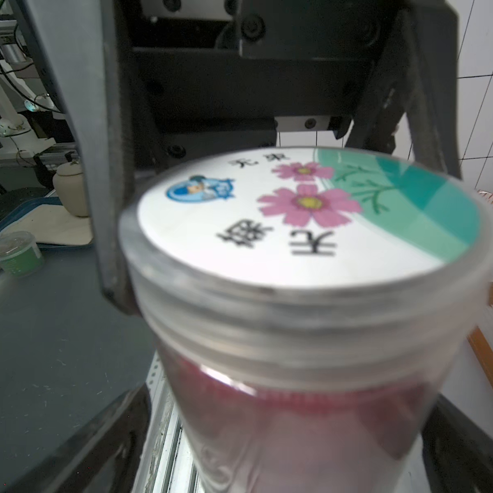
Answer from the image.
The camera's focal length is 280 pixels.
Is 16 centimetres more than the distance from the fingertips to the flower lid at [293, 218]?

yes

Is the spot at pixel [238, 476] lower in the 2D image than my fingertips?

yes

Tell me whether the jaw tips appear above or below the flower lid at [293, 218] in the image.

below

